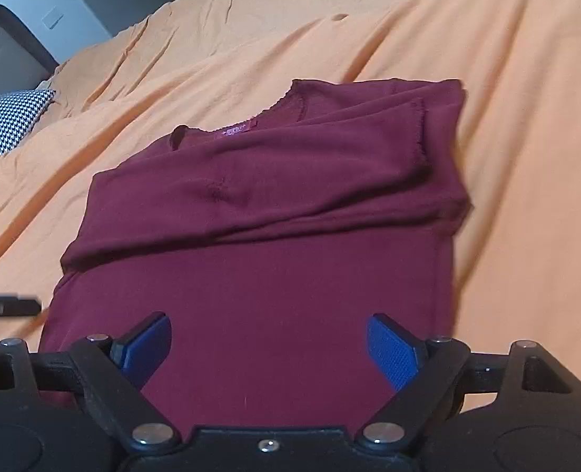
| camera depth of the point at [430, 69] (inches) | 14 |
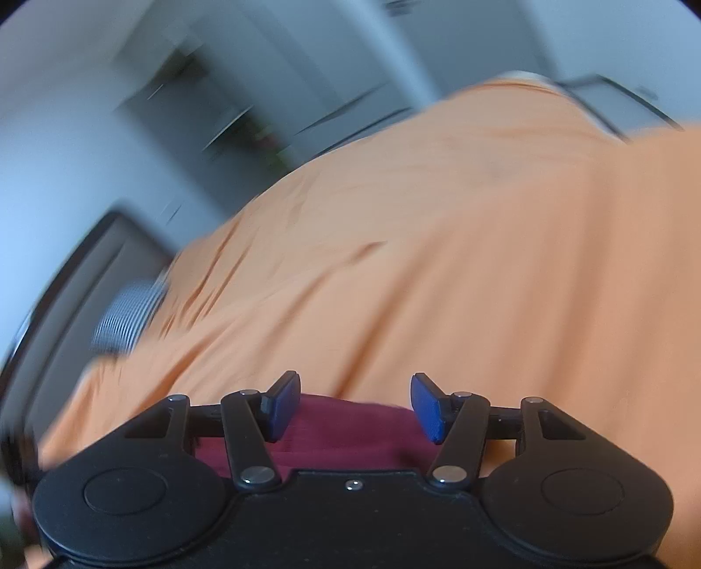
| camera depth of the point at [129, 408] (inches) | 21 |
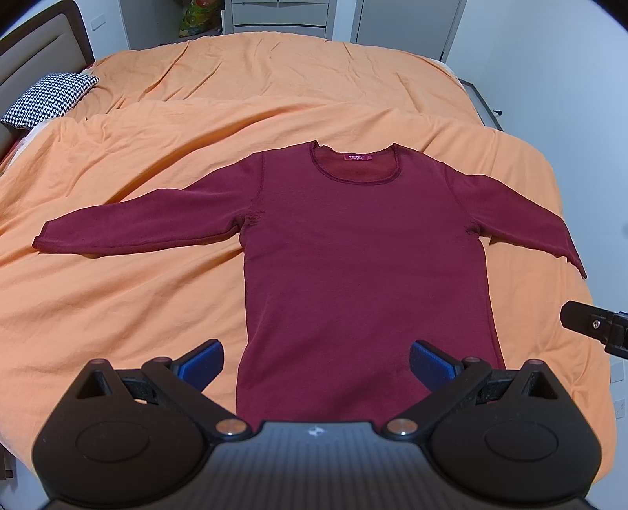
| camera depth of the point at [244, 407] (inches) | 13 |
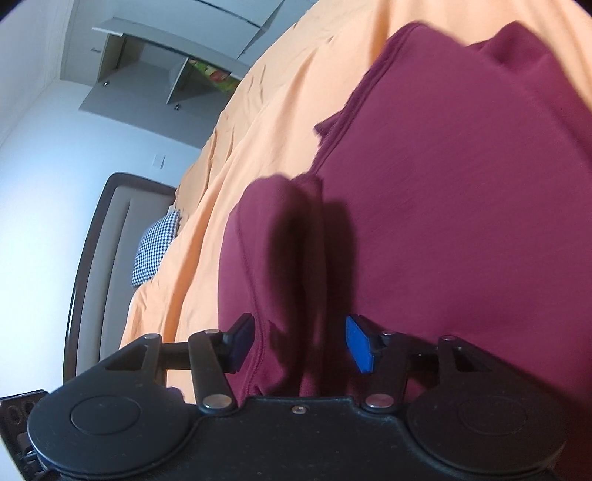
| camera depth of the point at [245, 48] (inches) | 75 |
